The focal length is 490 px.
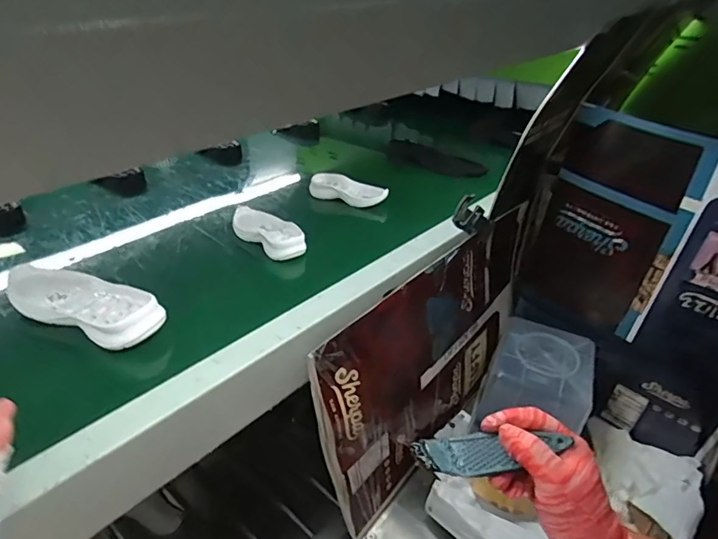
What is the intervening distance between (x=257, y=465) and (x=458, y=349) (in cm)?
38.0

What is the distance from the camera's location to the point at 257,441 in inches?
32.59

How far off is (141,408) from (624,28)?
721 mm

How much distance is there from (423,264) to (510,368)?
0.204 m

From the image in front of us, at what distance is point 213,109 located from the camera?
1552mm

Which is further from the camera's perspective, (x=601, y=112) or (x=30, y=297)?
(x=601, y=112)

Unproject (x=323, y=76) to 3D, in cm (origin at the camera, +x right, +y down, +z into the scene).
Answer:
(-10.5, -55.5, 140.2)

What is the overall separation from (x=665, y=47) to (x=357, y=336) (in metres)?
0.914

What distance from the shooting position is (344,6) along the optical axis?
116.4cm

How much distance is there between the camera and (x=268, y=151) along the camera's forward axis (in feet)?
5.628

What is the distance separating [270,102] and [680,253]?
1.249m

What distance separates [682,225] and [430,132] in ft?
2.631

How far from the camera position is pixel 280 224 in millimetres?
742

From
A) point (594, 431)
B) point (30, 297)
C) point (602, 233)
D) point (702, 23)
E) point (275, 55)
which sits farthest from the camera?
point (275, 55)

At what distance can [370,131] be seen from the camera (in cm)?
151.5

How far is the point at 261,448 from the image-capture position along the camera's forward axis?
2.702 feet

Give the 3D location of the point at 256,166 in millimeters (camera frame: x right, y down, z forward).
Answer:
(-374, -374, 1757)

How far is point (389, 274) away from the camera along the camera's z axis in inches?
25.68

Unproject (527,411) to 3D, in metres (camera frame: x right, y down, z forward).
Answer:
(0.147, 0.125, 0.440)

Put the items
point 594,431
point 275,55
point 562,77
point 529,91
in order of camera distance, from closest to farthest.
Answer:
point 562,77
point 594,431
point 529,91
point 275,55

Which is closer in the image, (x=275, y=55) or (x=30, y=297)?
(x=30, y=297)

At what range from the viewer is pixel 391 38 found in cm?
108.6

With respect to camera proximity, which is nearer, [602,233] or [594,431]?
[602,233]
